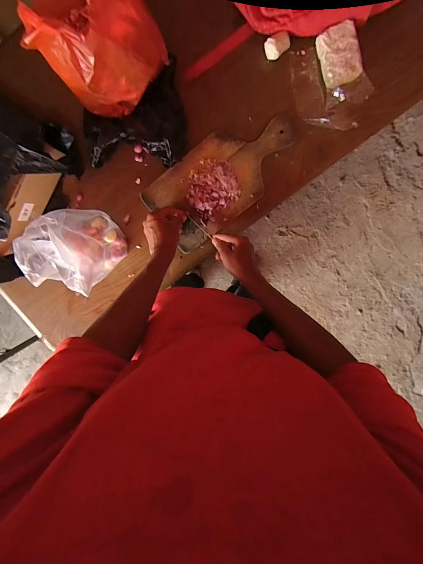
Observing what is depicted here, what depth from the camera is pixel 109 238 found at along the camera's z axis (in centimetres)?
59.6

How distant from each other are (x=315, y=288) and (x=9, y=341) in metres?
1.597

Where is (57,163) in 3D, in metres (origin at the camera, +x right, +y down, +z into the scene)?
(-0.289, -0.223, 0.515)

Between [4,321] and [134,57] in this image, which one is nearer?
[134,57]

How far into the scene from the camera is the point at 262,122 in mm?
588

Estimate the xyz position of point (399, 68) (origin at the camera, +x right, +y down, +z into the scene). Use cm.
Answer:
(39.1, -44.5, 57.2)

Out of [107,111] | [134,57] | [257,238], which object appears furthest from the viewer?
[257,238]

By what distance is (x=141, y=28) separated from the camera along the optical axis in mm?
493

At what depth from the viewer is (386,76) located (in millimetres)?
575

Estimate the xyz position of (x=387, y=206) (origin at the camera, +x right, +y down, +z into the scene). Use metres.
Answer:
(0.836, -0.360, 1.308)

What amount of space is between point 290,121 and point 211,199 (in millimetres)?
235

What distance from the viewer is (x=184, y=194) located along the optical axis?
0.599 meters

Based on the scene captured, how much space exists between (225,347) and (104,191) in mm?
480

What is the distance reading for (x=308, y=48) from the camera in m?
0.558

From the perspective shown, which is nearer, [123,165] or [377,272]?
[123,165]

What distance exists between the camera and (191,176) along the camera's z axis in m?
0.592

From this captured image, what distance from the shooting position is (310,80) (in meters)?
0.570

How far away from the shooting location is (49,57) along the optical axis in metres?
0.459

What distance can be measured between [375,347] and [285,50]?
136.2 cm

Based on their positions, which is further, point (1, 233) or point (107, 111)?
point (107, 111)

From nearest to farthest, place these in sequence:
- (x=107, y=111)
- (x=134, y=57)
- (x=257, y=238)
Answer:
(x=134, y=57) → (x=107, y=111) → (x=257, y=238)

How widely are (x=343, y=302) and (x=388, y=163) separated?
682 millimetres

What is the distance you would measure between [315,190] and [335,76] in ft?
2.592
